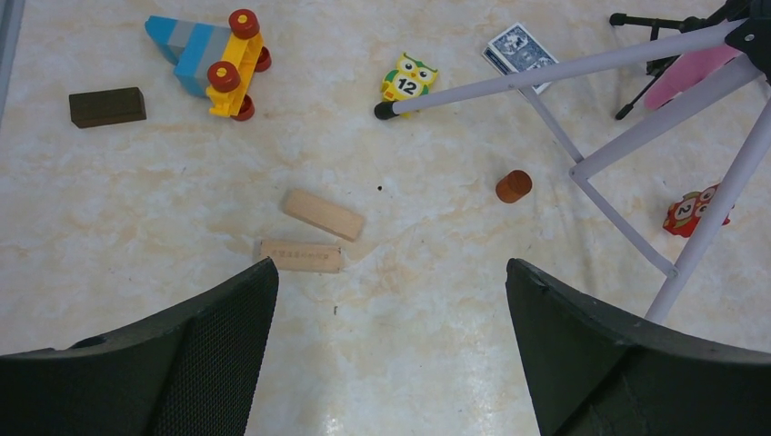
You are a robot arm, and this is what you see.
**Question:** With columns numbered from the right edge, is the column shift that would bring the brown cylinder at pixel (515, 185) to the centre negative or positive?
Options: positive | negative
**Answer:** positive

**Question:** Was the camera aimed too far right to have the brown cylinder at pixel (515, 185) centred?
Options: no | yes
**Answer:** no

